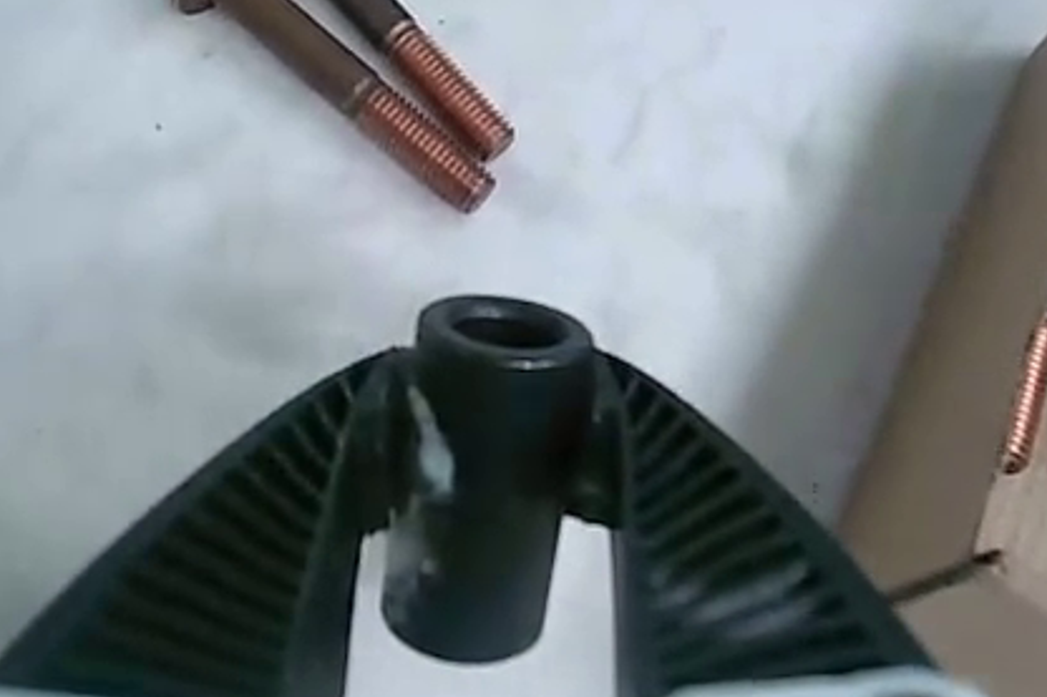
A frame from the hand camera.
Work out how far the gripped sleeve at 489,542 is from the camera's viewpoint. Close to 0.122 m.
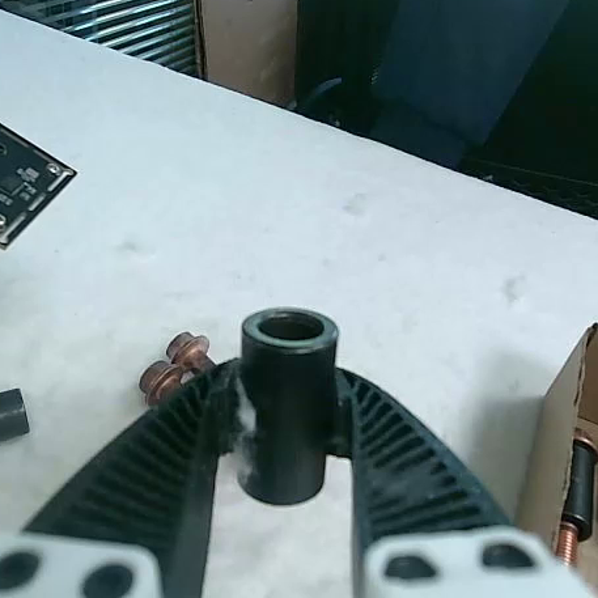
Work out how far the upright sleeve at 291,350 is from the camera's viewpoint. Close to 0.118 m.
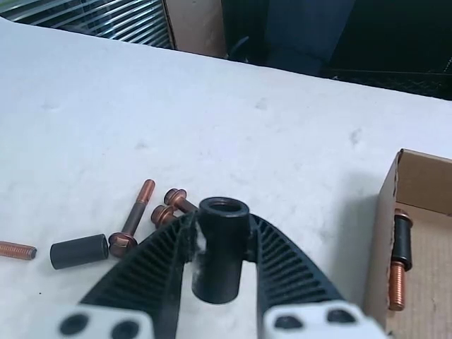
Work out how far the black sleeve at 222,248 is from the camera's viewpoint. Close to 0.125 m.
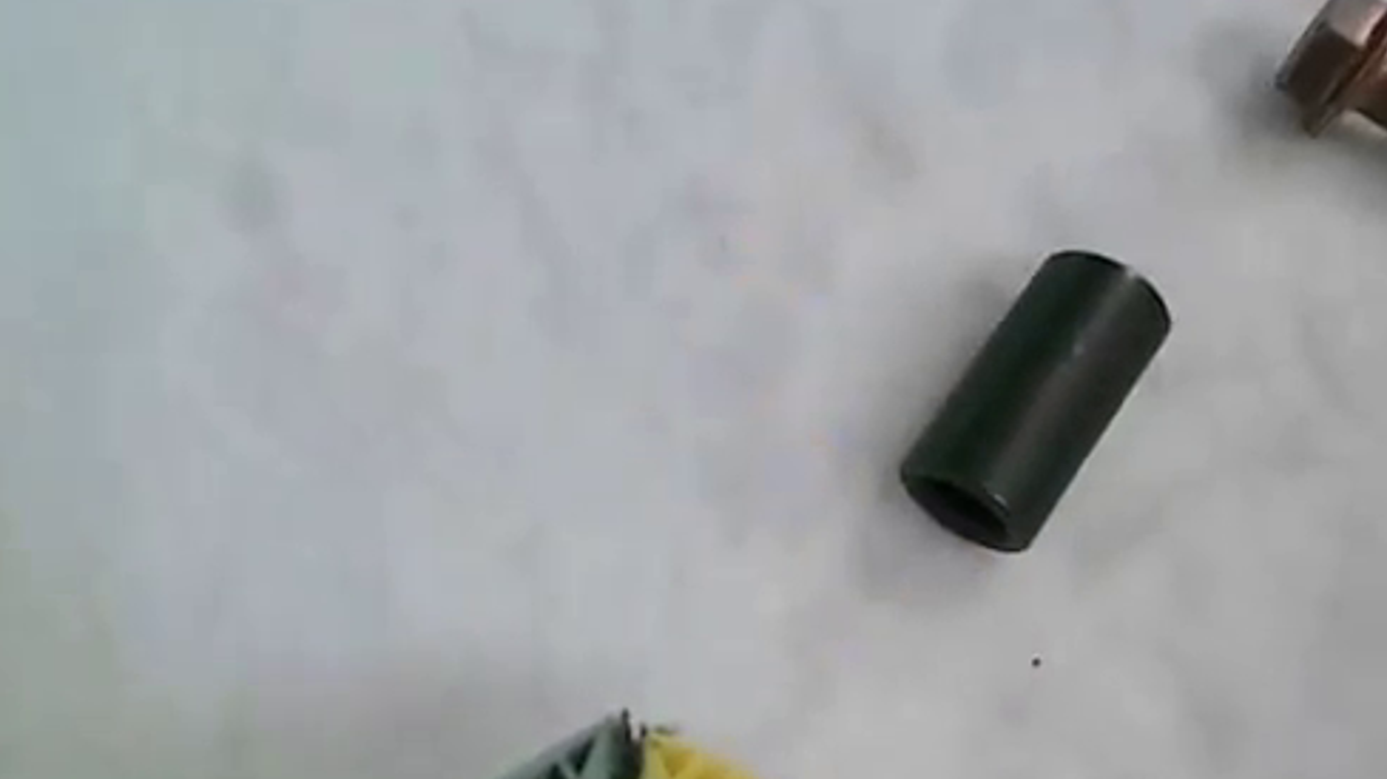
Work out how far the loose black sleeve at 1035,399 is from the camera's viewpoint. Close to 0.155 m.
